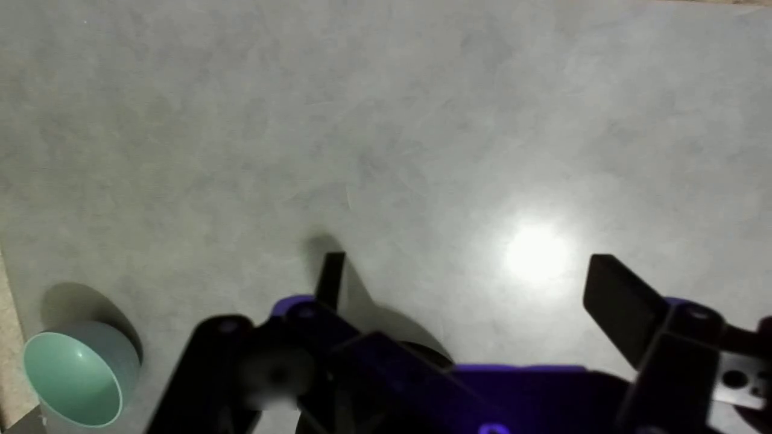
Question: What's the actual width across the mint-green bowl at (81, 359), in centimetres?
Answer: 14.4 cm

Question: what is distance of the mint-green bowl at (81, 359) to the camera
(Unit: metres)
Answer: 0.624 m

